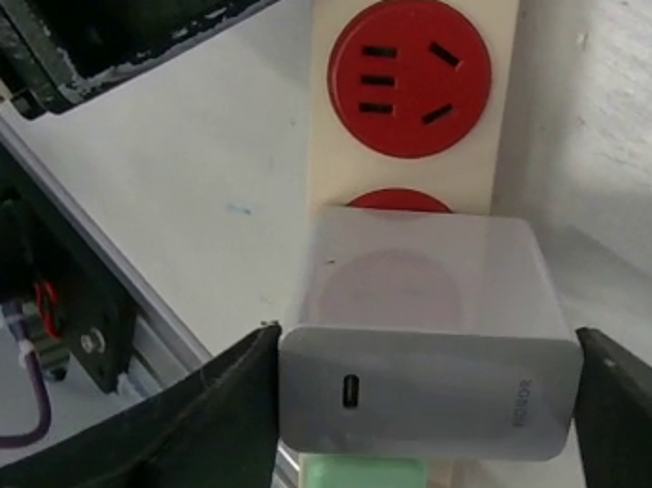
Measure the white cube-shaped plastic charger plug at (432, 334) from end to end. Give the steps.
Actual size ≈ 5.1 cm
Edges: (287, 329), (577, 340)
Size in the image = √((577 - 287)² + (340 - 329)²) = 290 px
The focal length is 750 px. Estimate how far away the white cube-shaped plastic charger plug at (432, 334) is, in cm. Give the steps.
Distance = focal length · actual size / size in the image = 750 · 5.1 / 290 = 13.2 cm
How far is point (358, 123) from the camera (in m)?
0.172
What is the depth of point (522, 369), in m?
0.132
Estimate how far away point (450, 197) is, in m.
0.185
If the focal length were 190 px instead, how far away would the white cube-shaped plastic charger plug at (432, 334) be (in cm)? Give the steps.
Distance = focal length · actual size / size in the image = 190 · 5.1 / 290 = 3.3 cm
